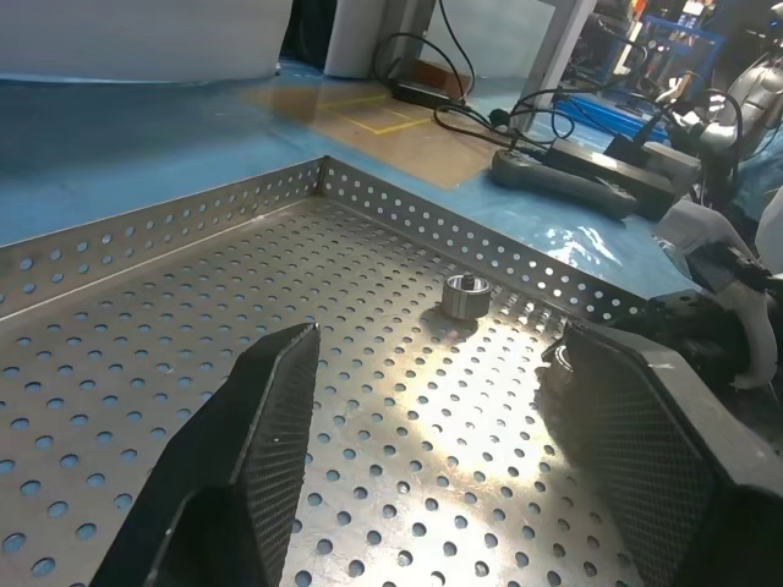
open gripper how much for the roller? Give it in centimetres. Round it. Answer in JSON. Answer: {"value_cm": 4}
